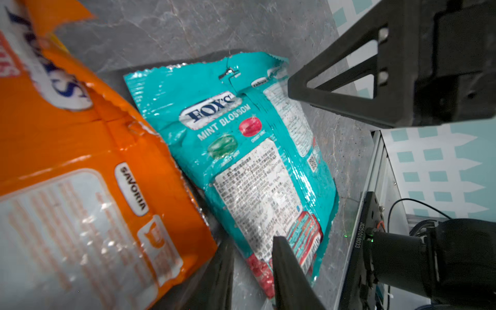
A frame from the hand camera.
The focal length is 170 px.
The approach depth from the fingertips to the label-up teal bag at <226, 118> is about 0.04 m.
The label-up orange bag at <106, 236> is located 0.07 m from the end effector's fingertips.
The label-up teal bag at <226, 118> is positioned to the gripper's left.
